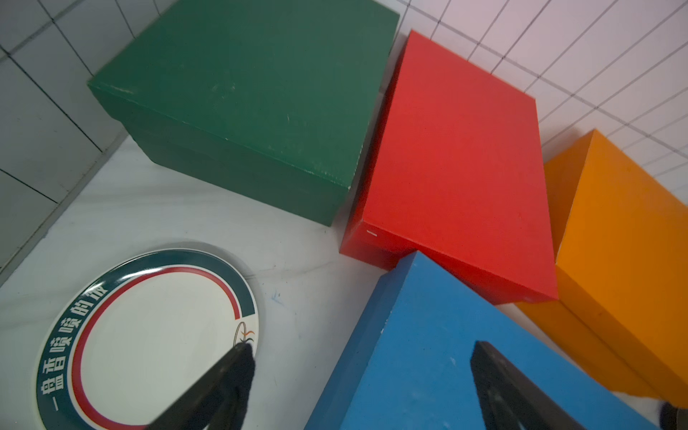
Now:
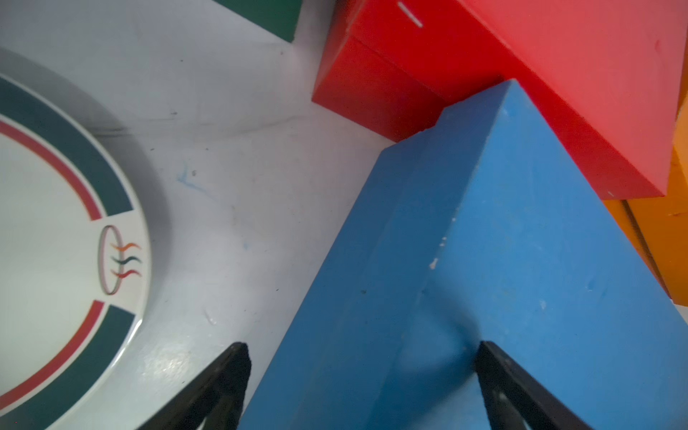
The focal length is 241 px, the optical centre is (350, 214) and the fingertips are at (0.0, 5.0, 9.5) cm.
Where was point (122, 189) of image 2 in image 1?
[252, 302]
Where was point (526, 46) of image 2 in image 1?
[422, 237]
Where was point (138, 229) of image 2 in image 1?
[255, 323]
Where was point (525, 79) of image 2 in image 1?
[425, 250]
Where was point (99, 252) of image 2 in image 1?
[235, 335]
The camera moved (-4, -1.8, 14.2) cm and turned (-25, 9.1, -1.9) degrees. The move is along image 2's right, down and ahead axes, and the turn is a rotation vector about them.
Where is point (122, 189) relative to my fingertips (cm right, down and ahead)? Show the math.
In image 1: (252, 302)
Lens distortion: small
Corrected for the turn = (252, 302) rotated by (25, -9.1, 1.9) degrees = (210, 191)
Disparity in x = 210 − 122 = 88 px
Pixels from centre = 210 − 350 = -140 px
Depth = (focal length × move right − pixels from centre × move ahead) ÷ disparity = (241 × (-4) − (-140) × 14.2) ÷ 88 = (-964 − (-1988)) ÷ 88 = 1024 ÷ 88 = 11.6 cm
Right of the camera = (x − centre x) × depth ÷ focal length = (122 − 350) × 11.6 ÷ 241 = -11.0 cm
Down from the camera = (y − centre y) × depth ÷ focal length = (189 − 214) × 11.6 ÷ 241 = -1.2 cm
From the fingertips = (right, down, depth) − fingertips = (-11.0, -1.2, 11.6) − (0.0, 5.0, 9.5) = (-11.0, -6.2, 2.1) cm
Between the fingers? no
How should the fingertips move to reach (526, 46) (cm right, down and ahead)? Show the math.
In image 1: (422, 237)
Lens distortion: small
Corrected for the turn = (422, 237) rotated by (25, -9.1, 1.9) degrees = (385, 131)
Disparity in x = 385 − 526 = -141 px
Pixels from centre = 385 − 350 = 35 px
Depth = (focal length × move right − pixels from centre × move ahead) ÷ disparity = (241 × (-4) − 35 × 14.2) ÷ (-141) = (-964 − 497) ÷ (-141) = -1461 ÷ (-141) = 10.4 cm
Right of the camera ≈ 7.6 cm
Down from the camera ≈ -6.8 cm
From the fingertips = (right, down, depth) − fingertips = (7.6, -6.8, 10.4) − (0.0, 5.0, 9.5) = (7.6, -11.8, 0.9) cm
Between the fingers? no
